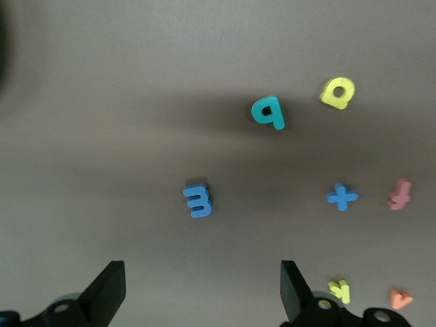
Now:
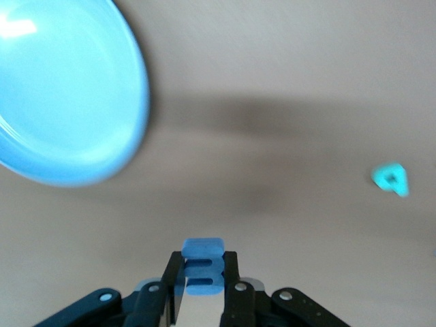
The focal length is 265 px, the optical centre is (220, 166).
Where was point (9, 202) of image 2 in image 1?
out of view
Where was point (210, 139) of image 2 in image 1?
[80, 78]
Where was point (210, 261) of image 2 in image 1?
moved
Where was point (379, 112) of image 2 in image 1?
[249, 43]
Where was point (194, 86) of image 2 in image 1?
[52, 15]
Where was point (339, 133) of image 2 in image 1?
[212, 67]
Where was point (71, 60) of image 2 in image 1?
out of view
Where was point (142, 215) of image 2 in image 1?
[25, 167]
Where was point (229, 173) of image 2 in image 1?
[107, 115]
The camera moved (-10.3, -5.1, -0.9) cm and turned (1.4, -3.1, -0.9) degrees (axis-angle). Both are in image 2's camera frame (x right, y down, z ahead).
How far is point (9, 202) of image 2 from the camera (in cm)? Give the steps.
In image 1: out of view, so can't triangulate
Depth ~ 30.8 cm
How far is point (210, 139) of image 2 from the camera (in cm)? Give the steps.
In image 1: (80, 78)
Lens distortion: small
Corrected for the turn = (80, 78) rotated by (-1.4, 3.1, 0.9) degrees = (100, 85)
Shift in x = 100 - 210 = -110 px
Pixels from centre = 100 - 220 = -120 px
Depth = (focal length * move right - pixels from centre * move ahead) / shift = (265 * (-10.3) - (-120) * (-0.9)) / (-110) = (-2729.5 - 108) / (-110) = -2837.5 / (-110) = 25.8 cm
